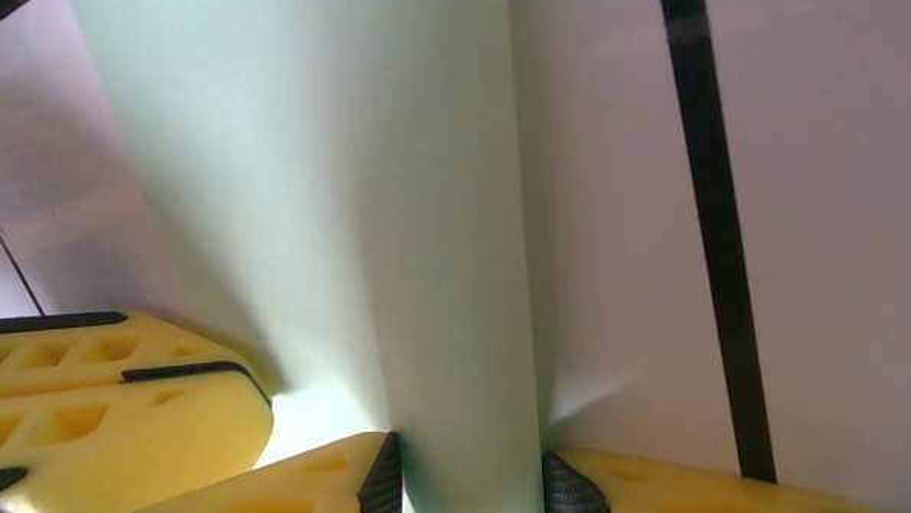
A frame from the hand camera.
State whether the pale green sheet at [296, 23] appears left or right of the gripper. Reply in plain English. -> Easy: left.
How far is the pale green sheet from where the picture was taken? Reply in plain English. -> About 0.069 meters.
